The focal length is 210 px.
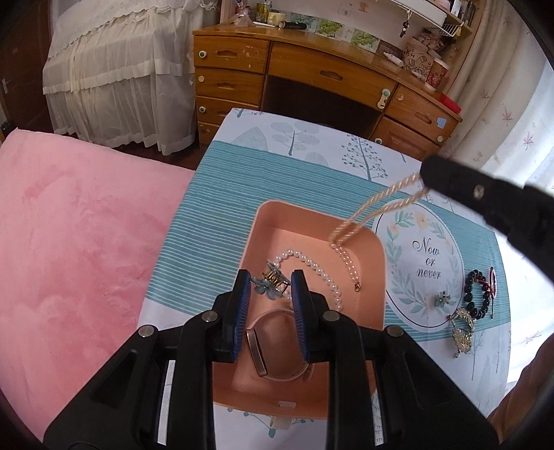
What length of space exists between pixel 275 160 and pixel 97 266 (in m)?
0.362

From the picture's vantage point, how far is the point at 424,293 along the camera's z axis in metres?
0.214

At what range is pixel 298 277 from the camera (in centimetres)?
10.8

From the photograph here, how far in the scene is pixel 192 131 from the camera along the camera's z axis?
1.072 m

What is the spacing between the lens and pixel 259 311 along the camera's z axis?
18.1 centimetres

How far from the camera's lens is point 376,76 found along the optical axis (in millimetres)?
601

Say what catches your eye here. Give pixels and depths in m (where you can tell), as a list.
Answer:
- pearl bracelet (311, 264)
- blue flower clip (268, 285)
- peach tray (262, 221): 0.200 m
- pearl necklace (350, 262)

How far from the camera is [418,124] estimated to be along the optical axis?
0.696 m

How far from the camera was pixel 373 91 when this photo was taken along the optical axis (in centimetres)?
65.8

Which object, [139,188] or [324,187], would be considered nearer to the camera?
[324,187]

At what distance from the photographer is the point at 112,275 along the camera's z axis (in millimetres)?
283

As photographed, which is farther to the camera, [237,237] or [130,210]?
[130,210]

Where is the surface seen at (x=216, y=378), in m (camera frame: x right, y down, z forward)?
(-0.047, 0.135, 0.137)

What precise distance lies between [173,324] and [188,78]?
1.041 m

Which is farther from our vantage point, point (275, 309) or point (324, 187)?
point (324, 187)

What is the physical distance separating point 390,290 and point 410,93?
2.650 ft

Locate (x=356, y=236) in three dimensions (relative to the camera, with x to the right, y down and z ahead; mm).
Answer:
(86, 19, 205)

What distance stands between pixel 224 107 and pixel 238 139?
2.422 feet
